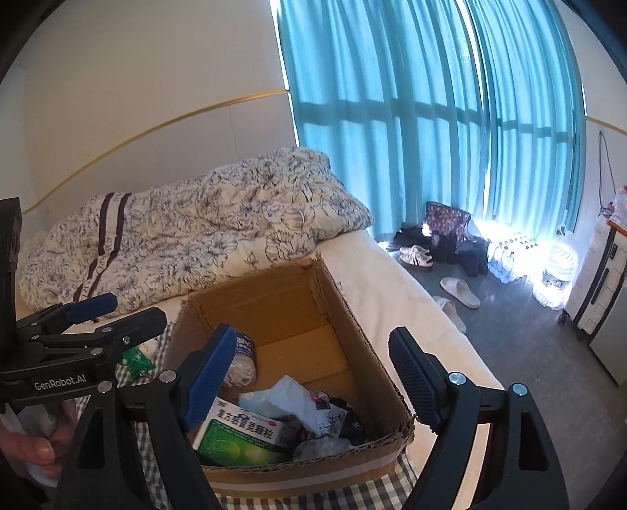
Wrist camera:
depth reading for point x=211, y=110 (cm): 103
estimated depth of point x=293, y=59 (cm): 103
depth at point x=437, y=115 (cm): 135
depth reading for point x=498, y=152 (cm): 142
additional distance point x=294, y=218 beyond point x=135, y=391 (cm): 55
distance point x=293, y=59 to point x=437, y=115 (cm): 108
point x=433, y=166 camera range (cm): 158
